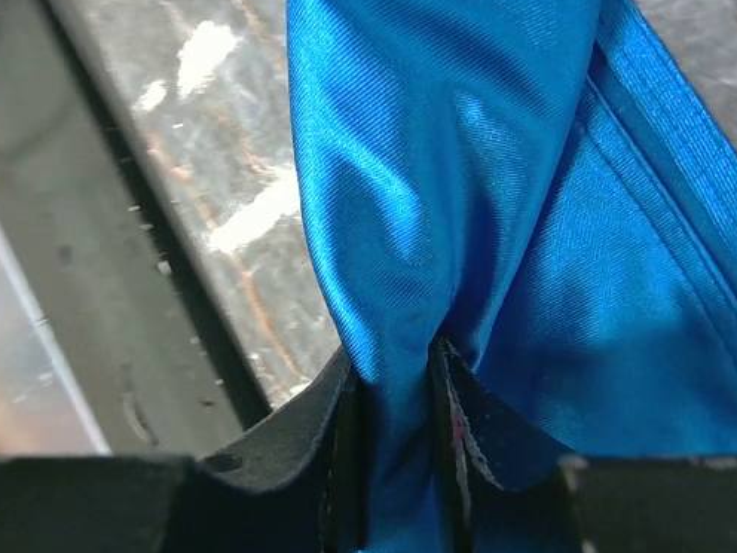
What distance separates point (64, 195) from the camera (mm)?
approx. 251 millimeters
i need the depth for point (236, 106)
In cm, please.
approx. 17.5 centimeters
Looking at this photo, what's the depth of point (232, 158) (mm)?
approx. 183 millimeters
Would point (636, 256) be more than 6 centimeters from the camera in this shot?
yes
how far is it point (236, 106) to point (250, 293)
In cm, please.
approx. 6.1 centimeters
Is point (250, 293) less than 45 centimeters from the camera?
yes
